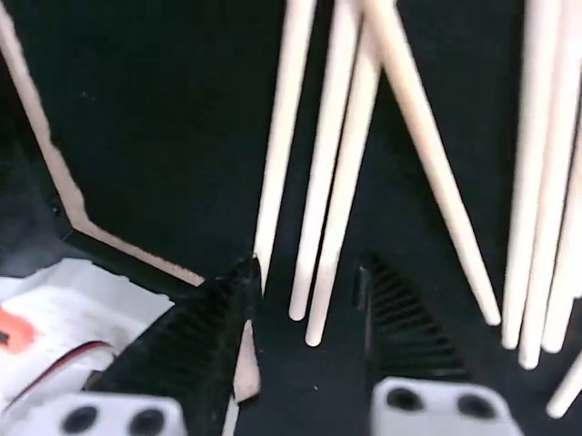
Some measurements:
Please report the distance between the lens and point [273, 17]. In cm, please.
10.0
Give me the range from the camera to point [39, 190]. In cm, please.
13.9
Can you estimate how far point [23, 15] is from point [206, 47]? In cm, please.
5.1
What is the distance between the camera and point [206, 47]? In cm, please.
10.6
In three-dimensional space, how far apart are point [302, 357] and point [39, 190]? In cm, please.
11.4
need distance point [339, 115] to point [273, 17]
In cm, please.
2.9
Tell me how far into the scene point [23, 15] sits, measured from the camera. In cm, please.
10.9
